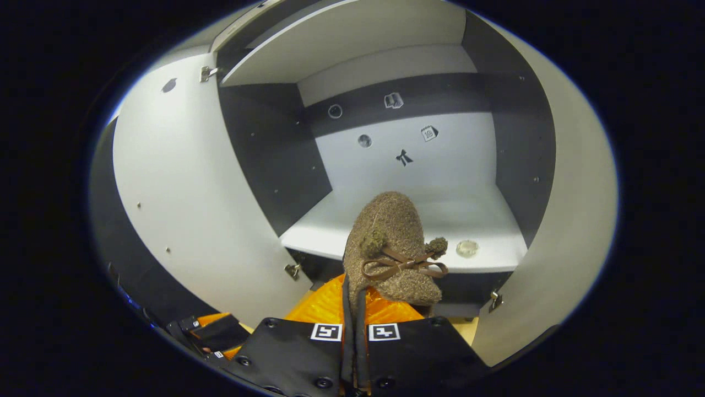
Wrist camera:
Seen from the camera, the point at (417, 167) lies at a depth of 43.0 cm.
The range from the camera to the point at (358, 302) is 9.6 cm.
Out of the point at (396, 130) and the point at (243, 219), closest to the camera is the point at (243, 219).
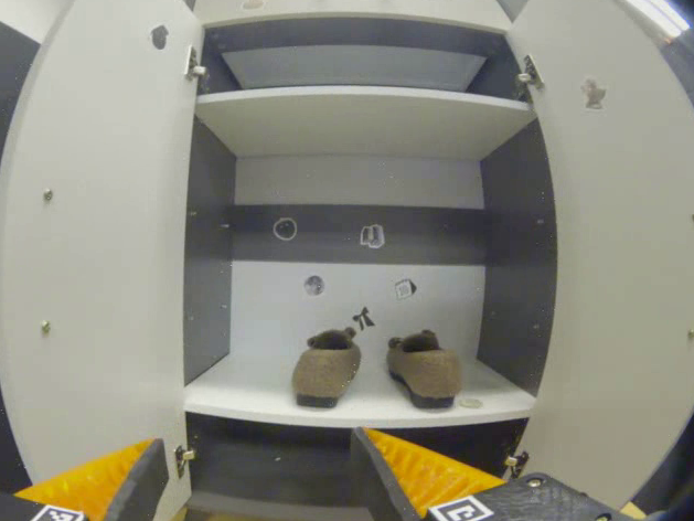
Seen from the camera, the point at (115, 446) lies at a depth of 22.4 cm.
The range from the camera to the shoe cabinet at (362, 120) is 52.8 cm.
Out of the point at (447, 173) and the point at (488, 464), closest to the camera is the point at (488, 464).
